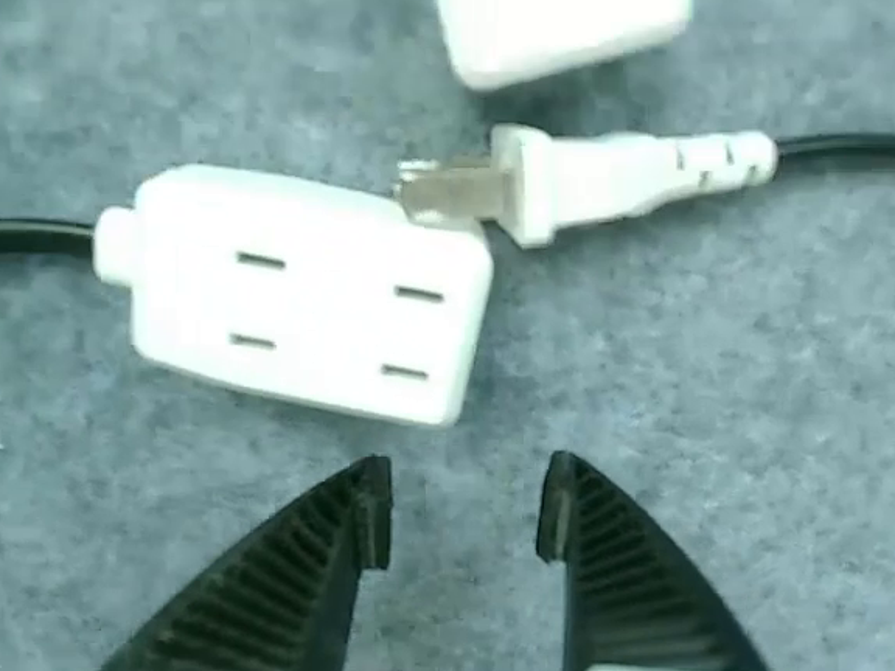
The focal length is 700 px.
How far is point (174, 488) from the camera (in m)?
0.13
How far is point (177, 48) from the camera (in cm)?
10.4
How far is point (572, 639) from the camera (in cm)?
8.4
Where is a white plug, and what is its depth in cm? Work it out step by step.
Position in the image: (291, 289)
Edges: (95, 246), (479, 329)
Apparent span = sqrt((479 - 95)^2 + (329 - 246)^2) = 393 px
Actual span ≈ 5.7 cm
Depth = focal length * actual span / apparent span = 700 * 5.7 / 393 = 10.2 cm
